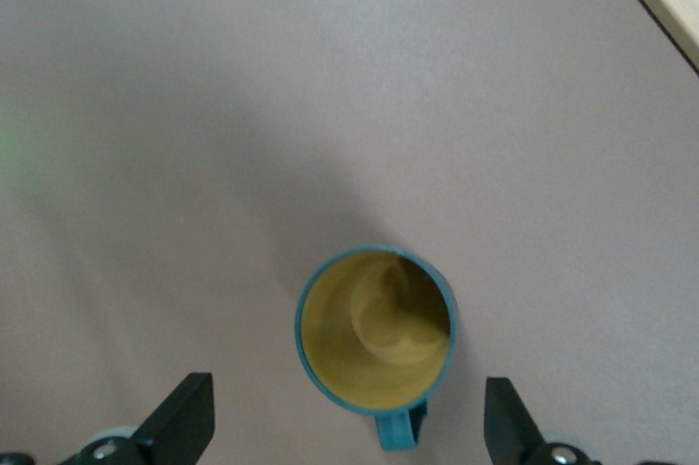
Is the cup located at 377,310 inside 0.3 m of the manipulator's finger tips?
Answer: yes
